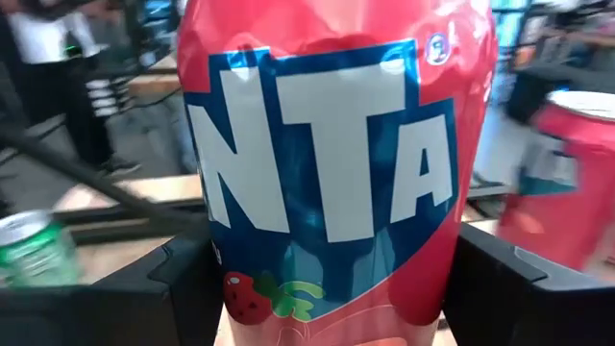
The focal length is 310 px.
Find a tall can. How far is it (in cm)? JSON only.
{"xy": [338, 86], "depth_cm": 5.3}
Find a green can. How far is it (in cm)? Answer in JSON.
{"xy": [39, 263], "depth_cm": 31.8}
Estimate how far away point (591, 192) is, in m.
0.179
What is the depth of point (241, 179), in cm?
6.2
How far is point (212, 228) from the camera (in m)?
0.074
